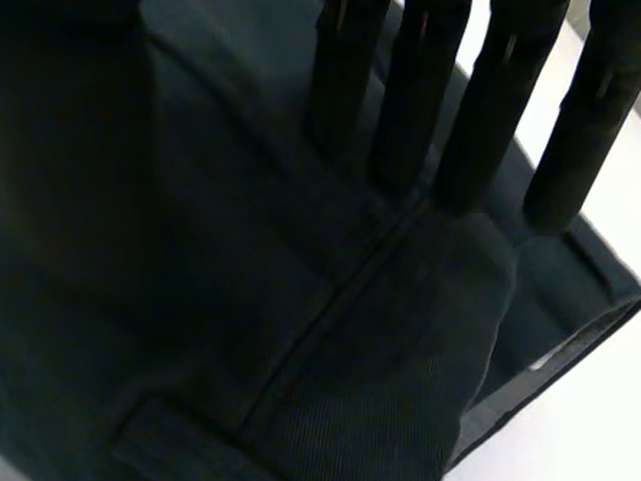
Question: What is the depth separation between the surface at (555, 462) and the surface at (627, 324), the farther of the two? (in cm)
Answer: 10.1

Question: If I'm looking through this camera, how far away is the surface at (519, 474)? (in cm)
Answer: 23.3

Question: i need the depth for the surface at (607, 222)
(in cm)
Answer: 41.2

